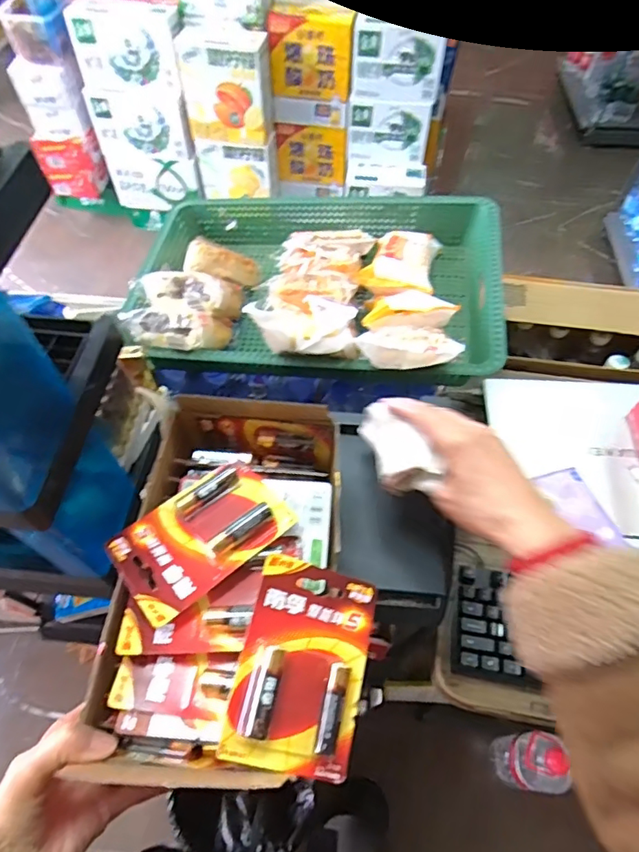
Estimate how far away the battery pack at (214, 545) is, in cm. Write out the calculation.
Opposite edges: (128, 592), (268, 487)
Physical size: about 12.4 cm
Size in the image = sqrt((268 - 128)^2 + (592 - 487)^2) = 175 px
Focal length: about 510 px
Distance = focal length * physical size / size in the image = 510 * 12.4 / 175 = 36.1 cm
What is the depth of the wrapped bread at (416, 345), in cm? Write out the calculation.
Opposite edges: (357, 347), (464, 347)
Physical size: about 12.7 cm
Size in the image = 464 - 357 = 107 px
Distance = focal length * physical size / size in the image = 510 * 12.7 / 107 = 60.5 cm
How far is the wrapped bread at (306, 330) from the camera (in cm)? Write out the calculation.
Opposite edges: (242, 311), (356, 315)
Physical size: about 15.0 cm
Size in the image = sqrt((356 - 242)^2 + (315 - 311)^2) = 114 px
Distance = focal length * physical size / size in the image = 510 * 15.0 / 114 = 67.1 cm
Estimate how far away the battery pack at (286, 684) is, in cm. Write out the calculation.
Opposite edges: (325, 570), (280, 773)
Physical size: about 12.9 cm
Size in the image = sqrt((325 - 280)^2 + (773 - 570)^2) = 208 px
Distance = focal length * physical size / size in the image = 510 * 12.9 / 208 = 31.6 cm
